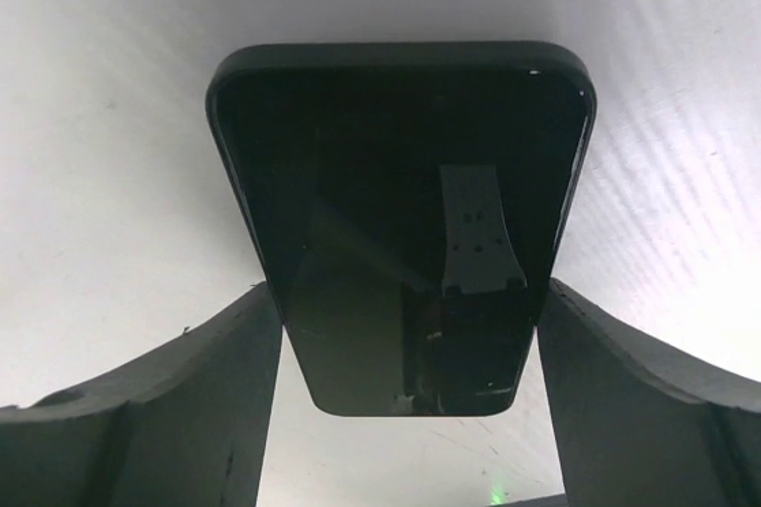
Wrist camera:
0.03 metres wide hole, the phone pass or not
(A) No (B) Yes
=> A
